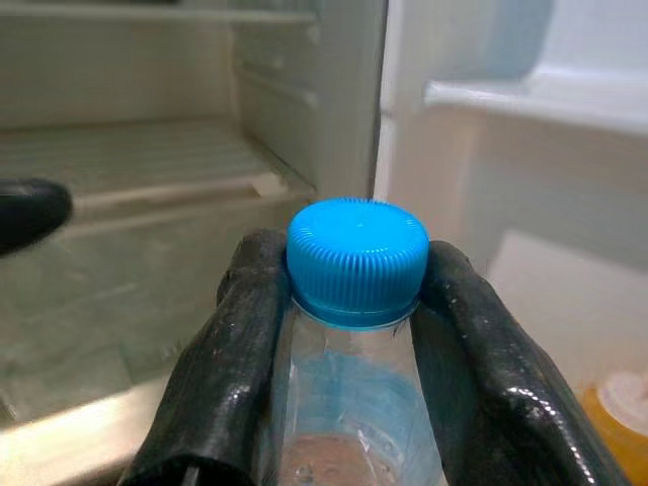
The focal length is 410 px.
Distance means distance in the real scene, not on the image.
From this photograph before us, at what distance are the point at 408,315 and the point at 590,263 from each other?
0.200 metres

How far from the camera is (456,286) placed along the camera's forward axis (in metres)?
0.074

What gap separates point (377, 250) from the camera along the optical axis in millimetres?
77

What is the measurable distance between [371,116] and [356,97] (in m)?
0.024

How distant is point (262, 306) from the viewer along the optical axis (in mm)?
68

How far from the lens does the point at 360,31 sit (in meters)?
0.321

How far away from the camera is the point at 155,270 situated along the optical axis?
0.430 meters

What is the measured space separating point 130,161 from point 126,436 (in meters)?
0.290

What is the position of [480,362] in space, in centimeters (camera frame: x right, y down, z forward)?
(2.4, 1.9, 6.1)

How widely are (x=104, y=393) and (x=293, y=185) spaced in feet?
1.047

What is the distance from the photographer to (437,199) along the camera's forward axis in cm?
25.7

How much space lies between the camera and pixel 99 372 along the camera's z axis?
45.2 centimetres

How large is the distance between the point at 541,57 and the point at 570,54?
0.014m

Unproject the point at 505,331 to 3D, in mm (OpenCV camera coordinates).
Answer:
(29, 14, 64)

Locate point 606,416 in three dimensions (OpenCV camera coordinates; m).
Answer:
(0.163, 0.102, 0.234)

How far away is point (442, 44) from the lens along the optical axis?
211 millimetres

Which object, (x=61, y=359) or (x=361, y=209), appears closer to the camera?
(x=361, y=209)

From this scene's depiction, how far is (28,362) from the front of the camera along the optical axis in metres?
0.416

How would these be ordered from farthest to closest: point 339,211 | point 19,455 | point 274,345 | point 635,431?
point 19,455, point 635,431, point 339,211, point 274,345

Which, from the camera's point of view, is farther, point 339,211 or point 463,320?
point 339,211

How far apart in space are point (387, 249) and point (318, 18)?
0.358m

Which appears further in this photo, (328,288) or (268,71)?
(268,71)

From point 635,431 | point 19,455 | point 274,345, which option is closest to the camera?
point 274,345
